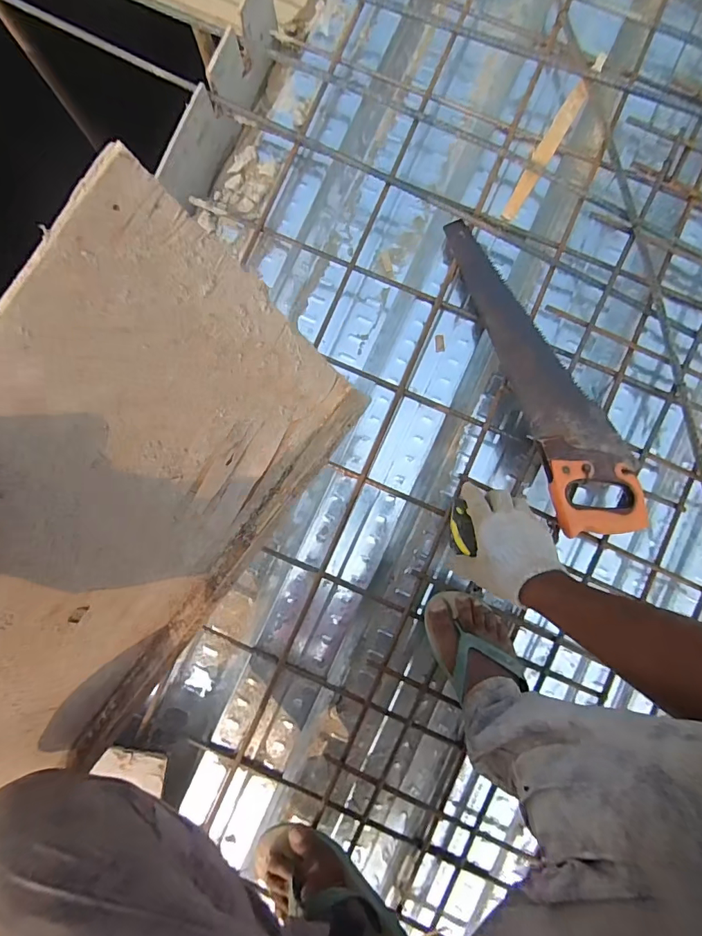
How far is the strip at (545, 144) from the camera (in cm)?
71.6
